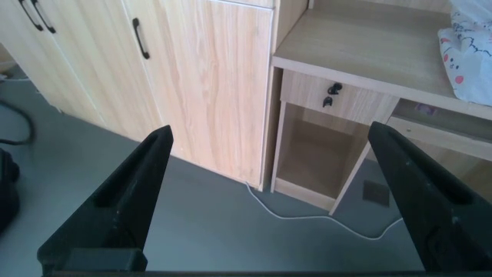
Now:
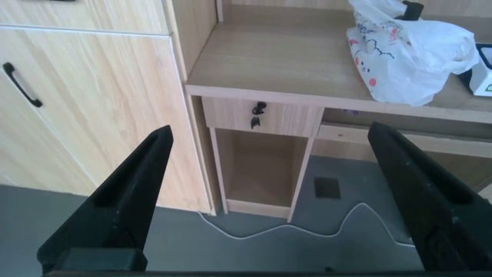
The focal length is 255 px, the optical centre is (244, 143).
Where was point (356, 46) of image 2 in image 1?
[447, 44]
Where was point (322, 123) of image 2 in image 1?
[393, 115]
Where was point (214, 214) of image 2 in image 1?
[260, 189]
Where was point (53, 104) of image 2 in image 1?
[158, 58]
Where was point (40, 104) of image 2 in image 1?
[148, 56]
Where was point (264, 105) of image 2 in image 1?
[340, 86]
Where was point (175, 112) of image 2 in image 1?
[256, 81]
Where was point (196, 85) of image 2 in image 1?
[282, 57]
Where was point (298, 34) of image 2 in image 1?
[385, 29]
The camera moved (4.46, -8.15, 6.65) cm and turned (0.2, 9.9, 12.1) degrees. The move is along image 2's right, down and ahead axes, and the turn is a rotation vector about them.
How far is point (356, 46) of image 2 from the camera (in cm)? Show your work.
Match in image 1: (447, 44)
Lens distortion: small
With the camera's turn undone = (447, 44) rotated by (-0.2, -9.9, -12.1) degrees = (362, 23)
Disparity in y = 23 - 46 = -23 px
Pixels from centre = 23 - 143 = -120 px
Depth = (focal length · move down - pixels from centre · move ahead) / disparity = (255 · (-8.15) - (-120) · 6.65) / (-23) = (-2078.25 - (-798)) / (-23) = -1280.25 / (-23) = 55.7 cm
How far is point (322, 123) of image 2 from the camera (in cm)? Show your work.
Match in image 1: (393, 115)
Lens distortion: small
With the camera's turn undone = (393, 115) rotated by (-0.2, -9.9, -12.1) degrees = (331, 94)
Disparity in y = 94 - 123 = -29 px
Pixels from centre = 94 - 143 = -49 px
Depth = (focal length · move down - pixels from centre · move ahead) / disparity = (255 · (-8.15) - (-49) · 6.65) / (-29) = (-2078.25 - (-325.85)) / (-29) = -1752.4 / (-29) = 60.4 cm
